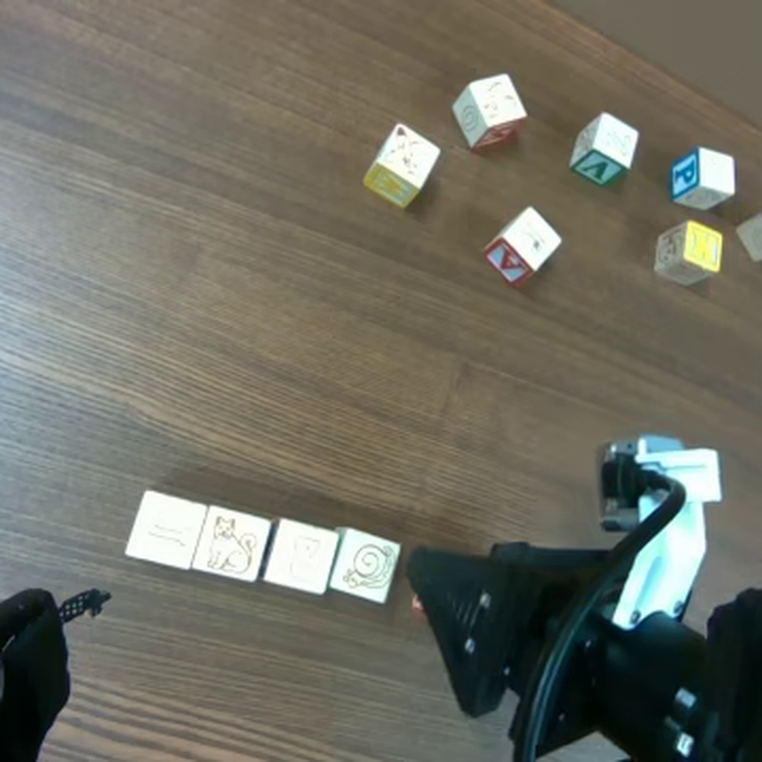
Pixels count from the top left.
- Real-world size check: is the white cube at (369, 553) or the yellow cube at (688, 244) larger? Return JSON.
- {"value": "yellow cube"}
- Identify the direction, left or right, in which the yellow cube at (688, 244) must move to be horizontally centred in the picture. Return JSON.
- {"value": "left"}
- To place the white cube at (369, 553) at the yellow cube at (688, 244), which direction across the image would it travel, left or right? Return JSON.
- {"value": "right"}
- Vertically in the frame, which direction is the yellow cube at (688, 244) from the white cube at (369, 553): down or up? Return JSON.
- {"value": "up"}
